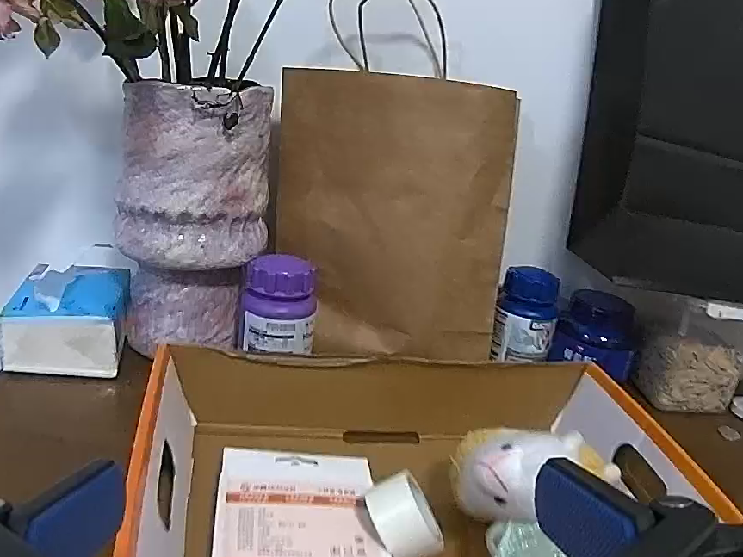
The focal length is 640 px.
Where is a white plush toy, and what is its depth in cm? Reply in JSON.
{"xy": [498, 473], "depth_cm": 31.3}
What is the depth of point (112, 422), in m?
0.46
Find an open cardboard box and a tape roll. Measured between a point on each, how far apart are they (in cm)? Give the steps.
Open cardboard box: pixel (378, 385), depth ≈ 46.2 cm
Tape roll: pixel (405, 506), depth ≈ 32.9 cm
Offset in the image plane ≈ 5.0 cm
Depth offset = 46.2 − 32.9 = 13.3 cm
Total distance = √(offset in the image plane² + depth offset²) = √(5.0² + 13.3²) = 14.2 cm
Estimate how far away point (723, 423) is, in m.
0.55
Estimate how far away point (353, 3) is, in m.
0.54
